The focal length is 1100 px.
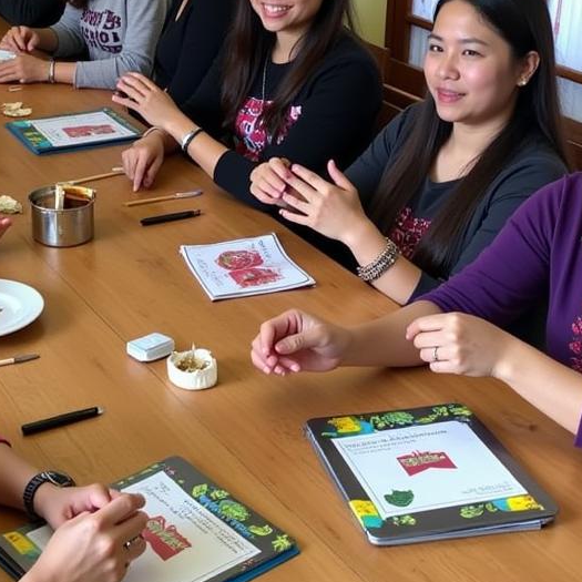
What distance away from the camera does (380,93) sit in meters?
2.36

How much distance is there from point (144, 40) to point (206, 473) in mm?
1988

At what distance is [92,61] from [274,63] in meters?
0.72

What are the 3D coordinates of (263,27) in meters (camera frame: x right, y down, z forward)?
(-0.06, -0.59, 2.45)

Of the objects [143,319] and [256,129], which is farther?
[256,129]

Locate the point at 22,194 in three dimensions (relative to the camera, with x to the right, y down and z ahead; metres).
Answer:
(-0.53, -0.19, 2.12)

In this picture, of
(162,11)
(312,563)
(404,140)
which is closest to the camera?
(312,563)

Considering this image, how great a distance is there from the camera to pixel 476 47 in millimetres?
1886

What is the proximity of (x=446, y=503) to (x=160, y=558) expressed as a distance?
326 millimetres

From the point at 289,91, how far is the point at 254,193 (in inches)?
15.8

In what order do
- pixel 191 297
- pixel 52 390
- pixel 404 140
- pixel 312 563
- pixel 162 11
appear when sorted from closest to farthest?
pixel 312 563 → pixel 52 390 → pixel 191 297 → pixel 404 140 → pixel 162 11

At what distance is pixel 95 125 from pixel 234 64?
0.35 metres

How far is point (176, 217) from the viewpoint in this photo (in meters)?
2.07

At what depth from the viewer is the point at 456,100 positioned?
6.31 ft

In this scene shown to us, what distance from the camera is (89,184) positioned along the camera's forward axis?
7.24ft

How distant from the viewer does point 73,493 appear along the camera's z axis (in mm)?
1189

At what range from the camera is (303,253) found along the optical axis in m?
1.95

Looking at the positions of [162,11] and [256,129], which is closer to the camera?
[256,129]

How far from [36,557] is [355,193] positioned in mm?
966

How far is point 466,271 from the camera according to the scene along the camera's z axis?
1.69 meters

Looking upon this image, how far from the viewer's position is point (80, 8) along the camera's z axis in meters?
3.25

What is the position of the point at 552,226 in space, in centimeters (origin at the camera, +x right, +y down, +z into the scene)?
(37, -9, 160)

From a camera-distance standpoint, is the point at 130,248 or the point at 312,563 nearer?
the point at 312,563
